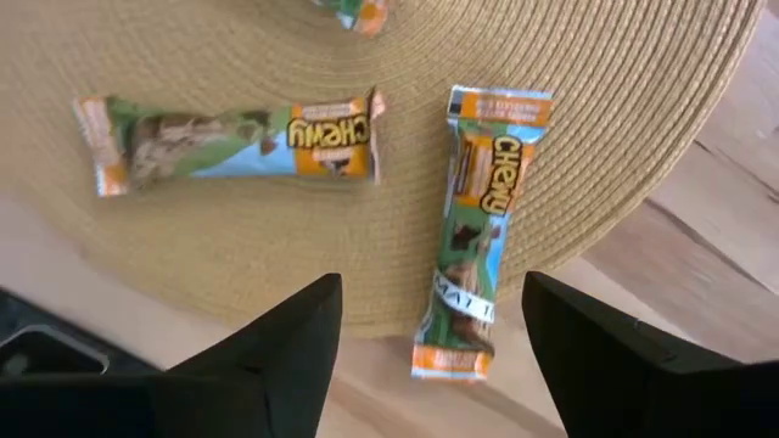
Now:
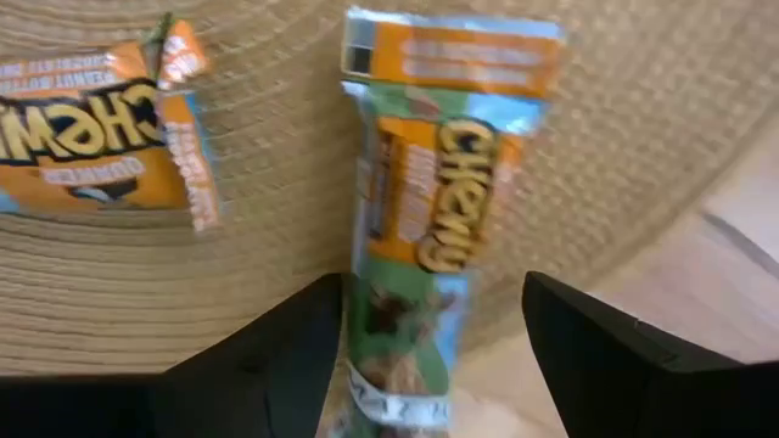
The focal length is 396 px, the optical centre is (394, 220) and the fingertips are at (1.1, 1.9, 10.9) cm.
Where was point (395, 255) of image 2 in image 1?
[469, 204]
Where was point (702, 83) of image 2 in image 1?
[636, 124]
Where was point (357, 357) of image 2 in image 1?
[444, 265]
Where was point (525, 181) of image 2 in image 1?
[537, 174]
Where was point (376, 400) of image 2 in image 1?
[454, 293]
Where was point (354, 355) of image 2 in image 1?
[442, 262]
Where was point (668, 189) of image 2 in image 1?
[623, 184]
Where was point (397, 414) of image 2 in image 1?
[464, 305]
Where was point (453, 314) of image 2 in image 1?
[498, 240]
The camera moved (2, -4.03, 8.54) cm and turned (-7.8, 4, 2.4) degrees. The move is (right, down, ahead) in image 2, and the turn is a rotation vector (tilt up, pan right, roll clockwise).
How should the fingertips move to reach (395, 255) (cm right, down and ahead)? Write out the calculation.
Match in image 1: (469, 204)
Lens distortion: small
Without the rotation = (469, 204) rotated by (7.8, -4, -2.4) degrees = (440, 147)
Shift in y = 147 − 255 = -108 px
Pixels from centre = 147 − 220 = -73 px
Depth = (focal length × move down − pixels from centre × move ahead) / shift = (396 × (-4.03) − (-73) × 8.54) / (-108) = (-1595.88 − (-623.42)) / (-108) = -972.46 / (-108) = 9.0 cm
Right of the camera = (x − centre x) × depth / focal length = (395 − 394) × 9.0 / 396 = 0.0 cm
Down from the camera = (y − centre y) × depth / focal length = (255 − 220) × 9.0 / 396 = 0.8 cm
Offset = (right, down, depth) − fingertips = (0.0, 0.8, 9.0) − (1.1, 1.9, 10.9) = (-1.1, -1.1, -1.9) cm
Between the fingers? maybe
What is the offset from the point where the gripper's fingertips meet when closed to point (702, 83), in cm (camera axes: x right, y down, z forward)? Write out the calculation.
Match in image 1: (636, 124)
Lens distortion: small
Without the rotation = (636, 124) rotated by (7.8, -4, -2.4) degrees = (604, 60)
Shift in x = 604 − 702 = -98 px
Pixels from centre = 604 − 394 = 210 px
Depth = (focal length × move right − pixels from centre × move ahead) / shift = (396 × 2 − 210 × 8.54) / (-98) = (792 − 1793.4) / (-98) = -1001.4 / (-98) = 10.2 cm
Right of the camera ≈ 8.1 cm
Down from the camera ≈ -3.6 cm
Offset = (right, down, depth) − fingertips = (8.1, -3.6, 10.2) − (1.1, 1.9, 10.9) = (7.0, -5.5, -0.7) cm
Between the fingers? no
